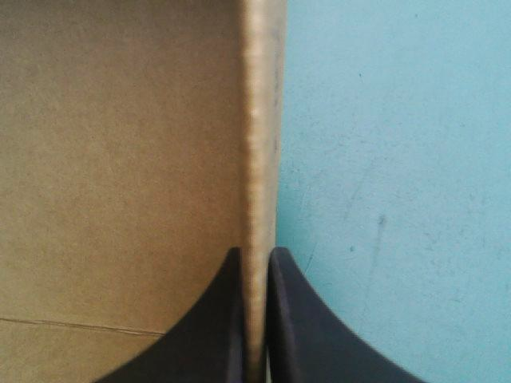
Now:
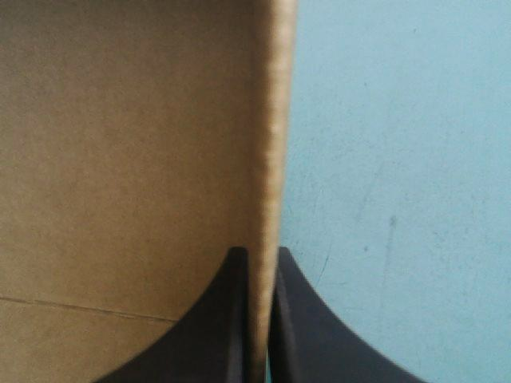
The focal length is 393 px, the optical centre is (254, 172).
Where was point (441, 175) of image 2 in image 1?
[437, 172]
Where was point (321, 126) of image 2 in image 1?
[310, 120]
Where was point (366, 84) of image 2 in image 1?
[360, 75]
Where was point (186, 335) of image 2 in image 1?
on the gripper
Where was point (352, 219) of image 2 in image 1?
[339, 217]
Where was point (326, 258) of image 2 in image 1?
[310, 258]
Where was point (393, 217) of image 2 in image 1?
[382, 216]
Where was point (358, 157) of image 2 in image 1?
[348, 153]
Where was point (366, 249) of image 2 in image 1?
[351, 249]
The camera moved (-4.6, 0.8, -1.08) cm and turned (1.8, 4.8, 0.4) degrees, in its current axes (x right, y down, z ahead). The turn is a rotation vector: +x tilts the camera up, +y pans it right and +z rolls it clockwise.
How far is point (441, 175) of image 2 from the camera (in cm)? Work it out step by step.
In image 1: (437, 172)
Lens distortion: small
Without the rotation = (437, 172) rotated by (-1.8, -4.8, -0.4) degrees = (398, 183)
Parallax in x = 398 - 441 = -43 px
Pixels from centre = 398 - 254 = 144 px
Depth = (focal length · move right - pixels from centre · move ahead) / parallax = (393 · (-4.6) - 144 · (-1.08)) / (-43) = (-1807.8 - (-155.52)) / (-43) = -1652.28 / (-43) = 38.4 cm
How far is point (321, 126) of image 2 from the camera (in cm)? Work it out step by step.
In image 1: (310, 120)
Lens distortion: small
Without the rotation = (310, 120) rotated by (-1.8, -4.8, -0.4) degrees = (276, 133)
Parallax in x = 276 - 321 = -45 px
Pixels from centre = 276 - 254 = 22 px
Depth = (focal length · move right - pixels from centre · move ahead) / parallax = (393 · (-4.6) - 22 · (-1.08)) / (-45) = (-1807.8 - (-23.76)) / (-45) = -1784.04 / (-45) = 39.6 cm
